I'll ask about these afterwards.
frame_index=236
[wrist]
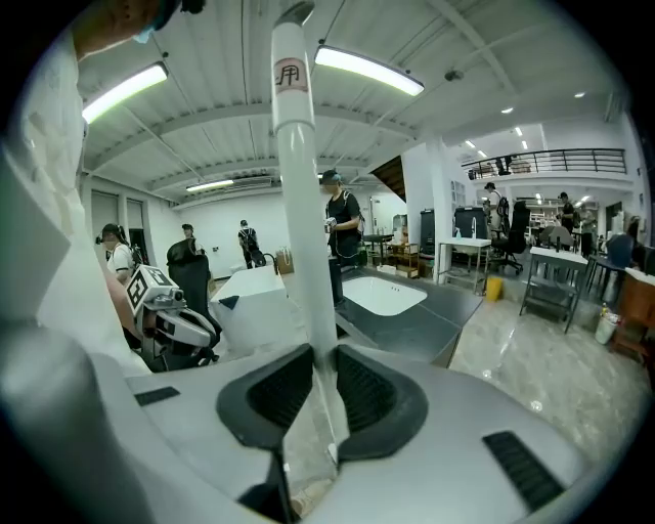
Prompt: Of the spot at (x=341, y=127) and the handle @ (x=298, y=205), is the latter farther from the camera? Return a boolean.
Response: false

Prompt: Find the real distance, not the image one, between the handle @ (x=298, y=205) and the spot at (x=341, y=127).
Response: 3.07 metres

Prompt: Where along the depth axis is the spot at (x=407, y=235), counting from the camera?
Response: 3.24 metres

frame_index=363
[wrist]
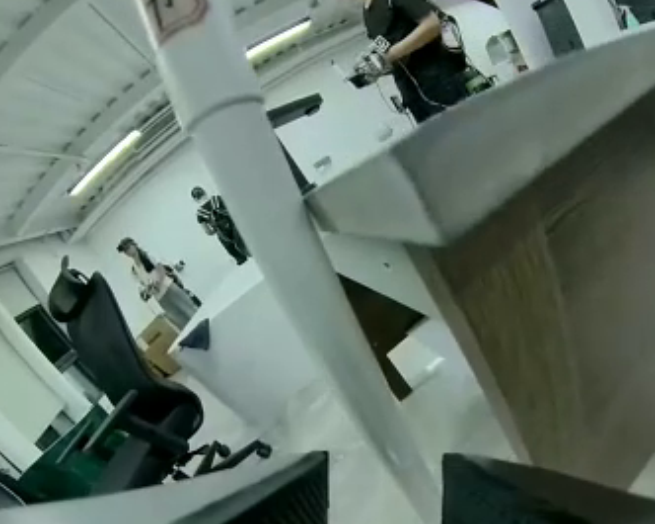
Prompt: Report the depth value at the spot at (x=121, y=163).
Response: 3.78 metres

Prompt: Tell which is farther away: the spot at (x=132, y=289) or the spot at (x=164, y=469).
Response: the spot at (x=132, y=289)

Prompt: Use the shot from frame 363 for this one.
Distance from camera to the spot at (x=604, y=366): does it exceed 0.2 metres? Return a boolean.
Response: false

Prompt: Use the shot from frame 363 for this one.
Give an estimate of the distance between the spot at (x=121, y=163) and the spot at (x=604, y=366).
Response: 4.92 metres

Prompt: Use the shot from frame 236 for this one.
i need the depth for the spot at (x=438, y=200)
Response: 2.13 metres

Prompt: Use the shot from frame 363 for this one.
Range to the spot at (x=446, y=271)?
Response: 0.09 metres

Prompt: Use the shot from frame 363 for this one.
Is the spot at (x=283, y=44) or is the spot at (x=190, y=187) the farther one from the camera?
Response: the spot at (x=190, y=187)

